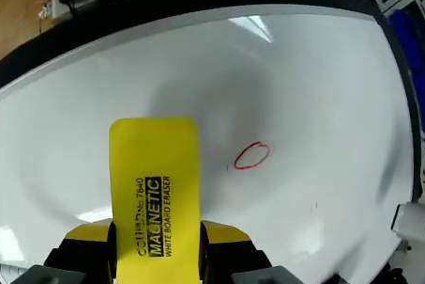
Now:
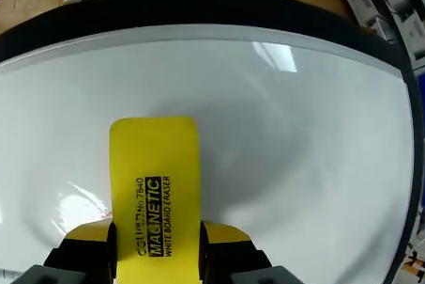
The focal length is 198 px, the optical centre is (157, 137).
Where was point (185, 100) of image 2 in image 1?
[266, 55]
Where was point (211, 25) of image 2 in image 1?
[259, 6]
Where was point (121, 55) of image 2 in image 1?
[213, 29]
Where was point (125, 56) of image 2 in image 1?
[216, 29]
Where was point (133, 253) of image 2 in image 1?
moved
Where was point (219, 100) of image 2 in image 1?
[283, 52]
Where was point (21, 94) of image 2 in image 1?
[120, 71]
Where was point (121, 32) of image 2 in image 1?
[204, 12]
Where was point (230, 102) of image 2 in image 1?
[289, 53]
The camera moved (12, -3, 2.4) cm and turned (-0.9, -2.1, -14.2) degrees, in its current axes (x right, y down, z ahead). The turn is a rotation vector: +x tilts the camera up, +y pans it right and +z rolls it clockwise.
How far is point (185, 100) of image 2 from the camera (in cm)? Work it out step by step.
Same point in image 1: (266, 55)
Lens distortion: too large to triangulate
Estimated depth ≈ 14.5 cm
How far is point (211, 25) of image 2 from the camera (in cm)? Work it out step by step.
Same point in image 1: (259, 6)
Lens distortion: too large to triangulate
Estimated depth ≈ 14.8 cm
